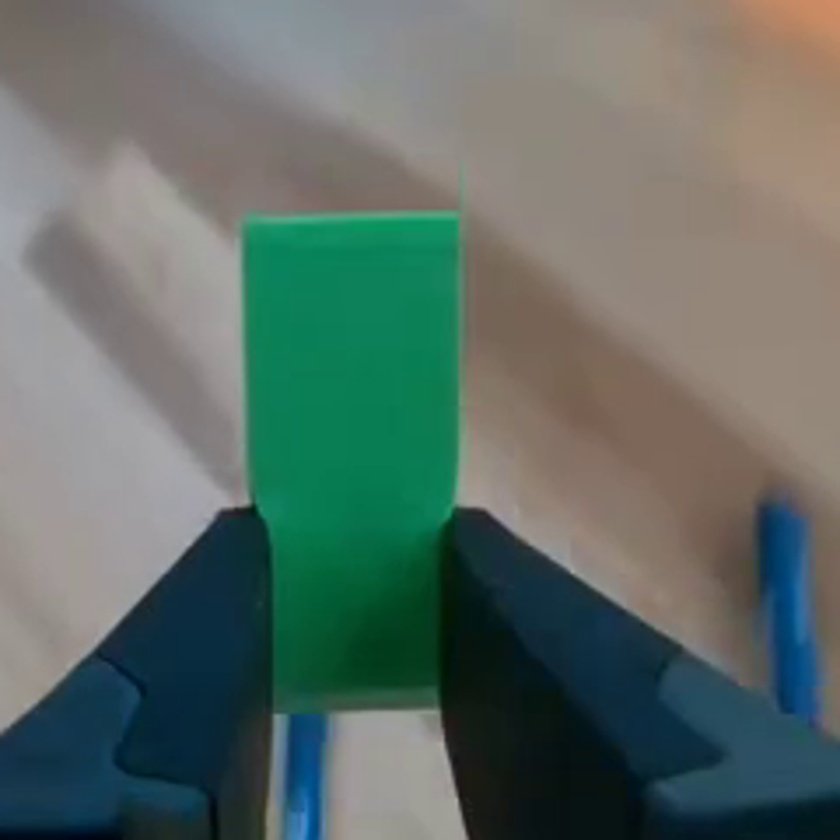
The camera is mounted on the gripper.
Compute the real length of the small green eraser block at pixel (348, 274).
Around 1.7 inches, longest side.
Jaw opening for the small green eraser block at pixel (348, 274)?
roughly 0.7 inches
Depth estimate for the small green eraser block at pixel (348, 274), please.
Around 3.8 inches.
